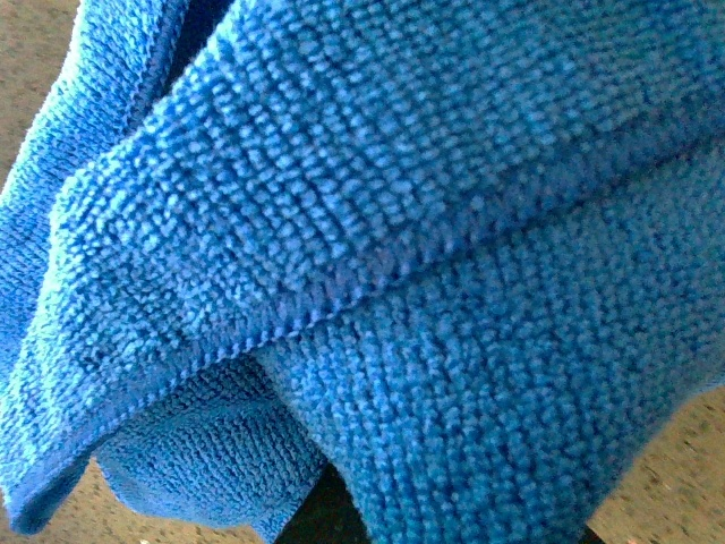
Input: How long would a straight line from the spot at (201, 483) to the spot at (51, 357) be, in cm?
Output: 4.2 cm.
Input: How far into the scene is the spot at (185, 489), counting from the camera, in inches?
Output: 3.6 in.
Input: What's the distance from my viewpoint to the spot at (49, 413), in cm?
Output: 6.3 cm.
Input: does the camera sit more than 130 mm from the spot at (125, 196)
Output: No.
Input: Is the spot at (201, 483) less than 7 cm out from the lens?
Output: No.
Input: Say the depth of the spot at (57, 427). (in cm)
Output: 6.3 cm.
